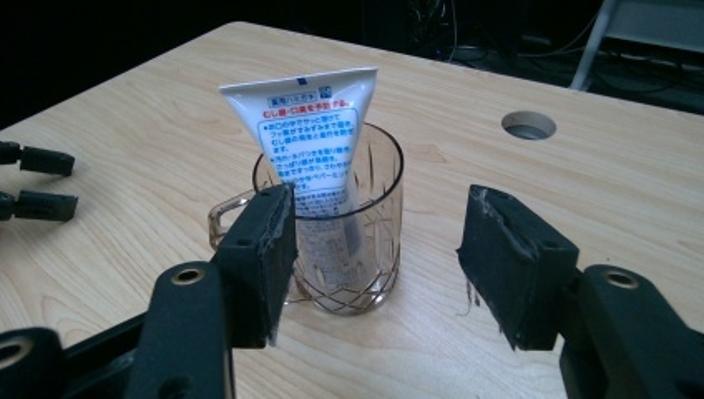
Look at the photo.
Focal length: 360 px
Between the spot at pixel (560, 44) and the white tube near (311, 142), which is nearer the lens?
The white tube near (311, 142).
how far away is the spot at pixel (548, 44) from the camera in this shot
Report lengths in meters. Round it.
Approx. 1.77 m.
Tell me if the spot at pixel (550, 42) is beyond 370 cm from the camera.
No.
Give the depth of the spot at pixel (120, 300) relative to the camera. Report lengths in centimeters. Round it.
Approx. 26 cm.
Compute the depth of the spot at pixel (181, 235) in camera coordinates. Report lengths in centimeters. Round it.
Approx. 30 cm.
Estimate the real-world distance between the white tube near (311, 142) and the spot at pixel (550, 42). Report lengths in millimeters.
Approx. 2047 mm.
